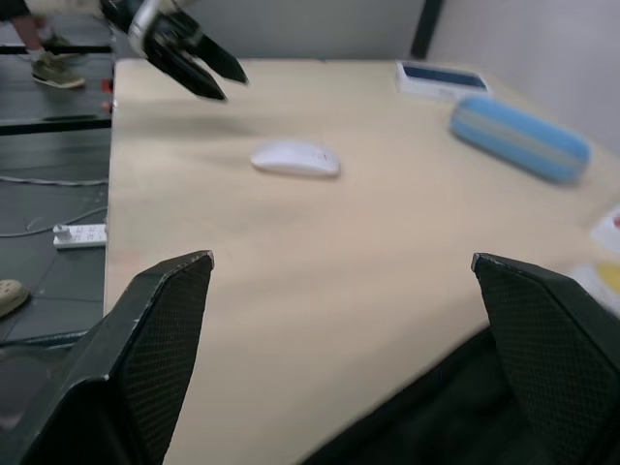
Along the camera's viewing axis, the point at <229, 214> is 0.373 meters out.
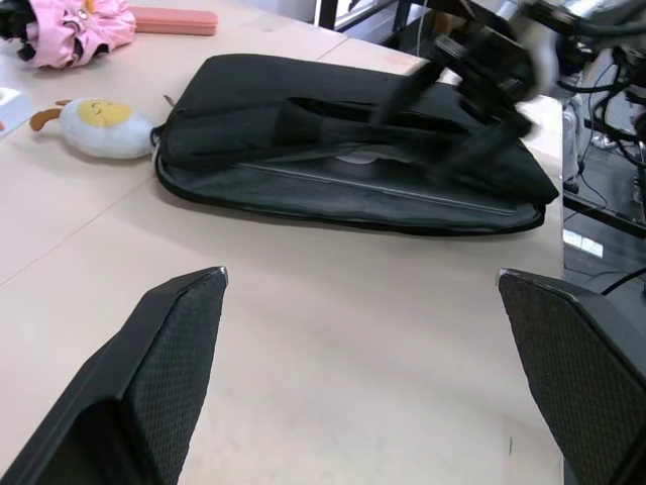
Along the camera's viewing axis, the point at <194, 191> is 0.352 meters out.
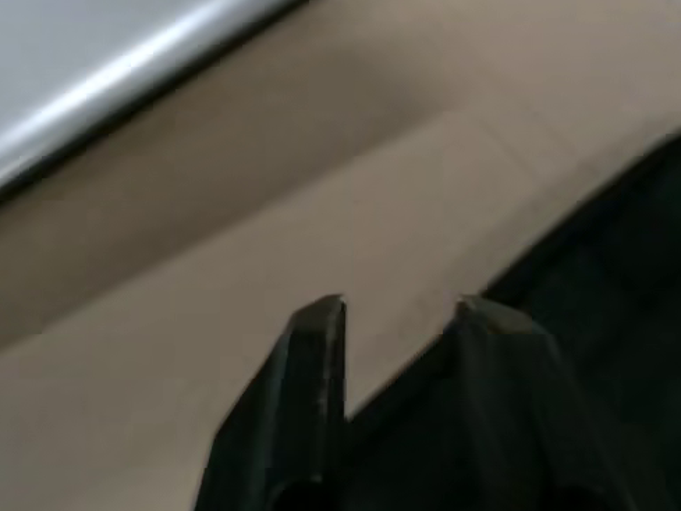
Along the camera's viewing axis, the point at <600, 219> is 0.230 meters out.
